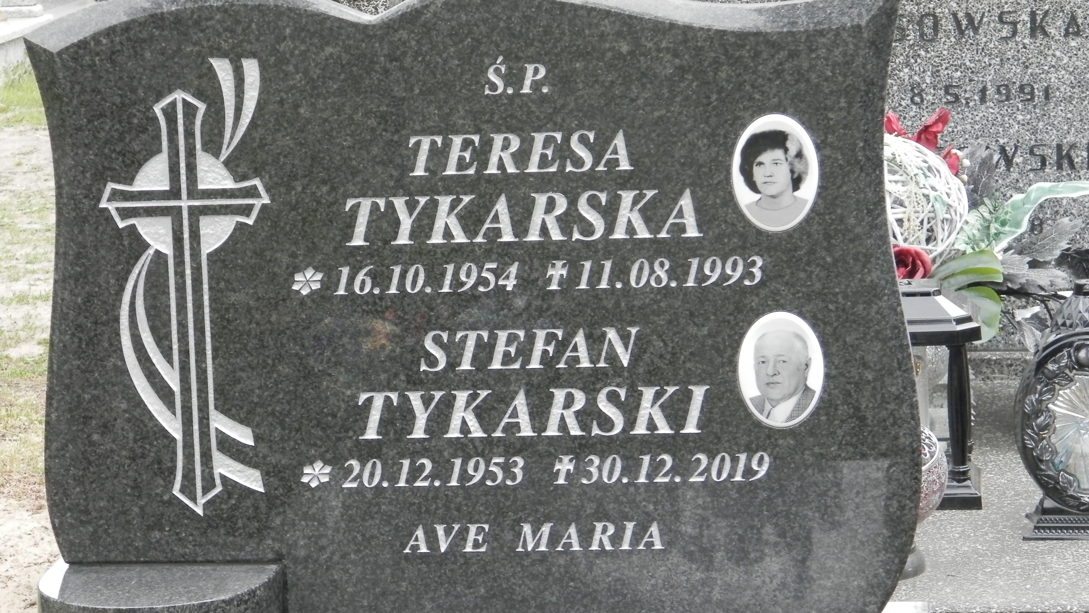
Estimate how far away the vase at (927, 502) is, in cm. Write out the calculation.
Edges: (928, 428), (907, 579)
Actual size: about 20.2 cm
Apparent size = sqrt((928 - 907)^2 + (579 - 428)^2) = 152 px
Focal length: about 3990 px
Distance from the camera = focal length * actual size / apparent size = 3990 * 20.2 / 152 = 530.2 cm
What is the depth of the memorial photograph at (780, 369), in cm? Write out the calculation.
Edges: (780, 311), (780, 428)
Actual size: about 11.9 cm
Apparent size = 428 - 311 = 117 px
Distance from the camera = focal length * actual size / apparent size = 3990 * 11.9 / 117 = 405.8 cm
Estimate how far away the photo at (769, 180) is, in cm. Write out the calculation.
Edges: (774, 114), (774, 231)
Actual size: about 11.9 cm
Apparent size = 231 - 114 = 117 px
Distance from the camera = focal length * actual size / apparent size = 3990 * 11.9 / 117 = 405.8 cm
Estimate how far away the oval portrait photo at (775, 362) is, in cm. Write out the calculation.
Edges: (780, 311), (780, 428)
Actual size: about 11.9 cm
Apparent size = 428 - 311 = 117 px
Distance from the camera = focal length * actual size / apparent size = 3990 * 11.9 / 117 = 405.8 cm
